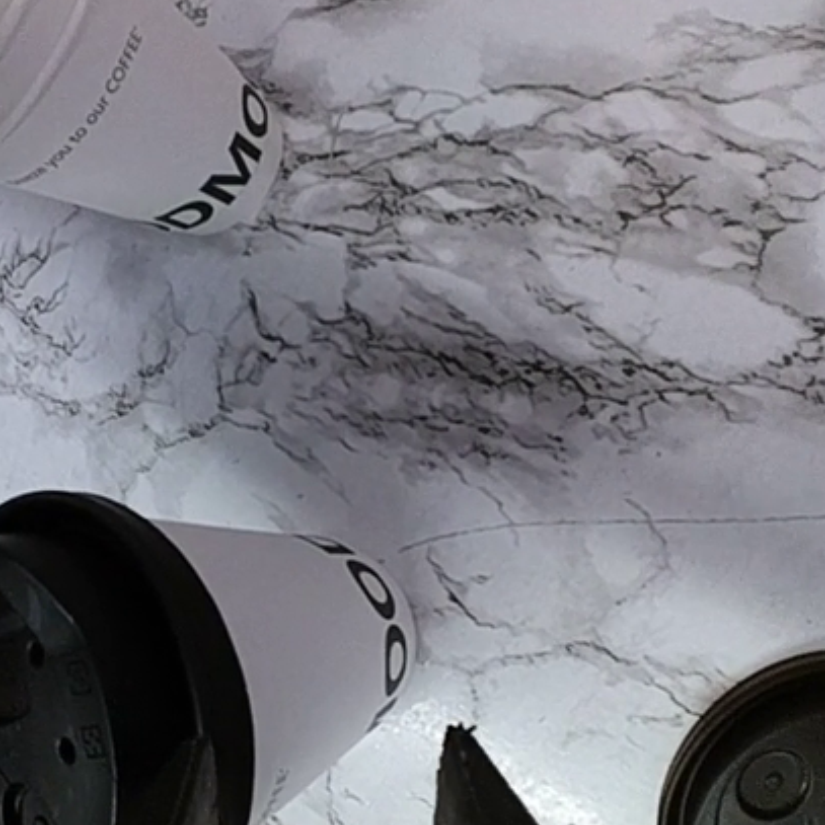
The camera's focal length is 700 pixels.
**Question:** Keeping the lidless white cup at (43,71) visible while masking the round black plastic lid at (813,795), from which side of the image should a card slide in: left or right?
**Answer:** Right

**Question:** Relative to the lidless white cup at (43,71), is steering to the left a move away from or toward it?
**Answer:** Toward

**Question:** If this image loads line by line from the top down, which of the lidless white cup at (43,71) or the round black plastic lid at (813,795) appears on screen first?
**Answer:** The lidless white cup

